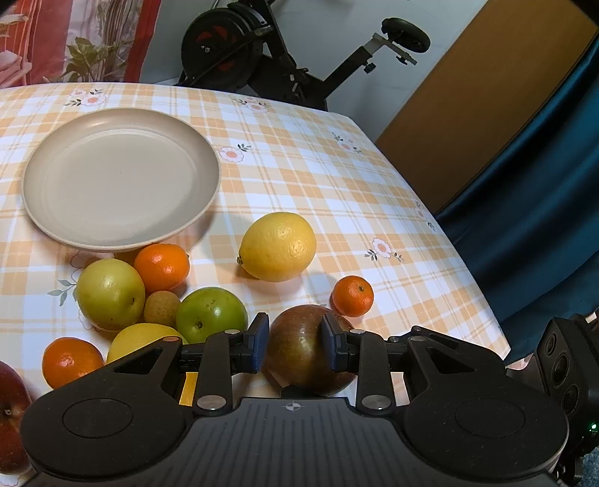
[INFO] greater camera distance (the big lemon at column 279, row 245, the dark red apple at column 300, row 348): The big lemon.
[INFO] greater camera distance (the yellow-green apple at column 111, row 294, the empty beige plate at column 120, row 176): The empty beige plate.
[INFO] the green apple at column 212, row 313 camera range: 15.9 cm.
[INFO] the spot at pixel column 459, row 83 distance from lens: 58.9 cm.
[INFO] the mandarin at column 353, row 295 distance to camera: 23.9 cm.
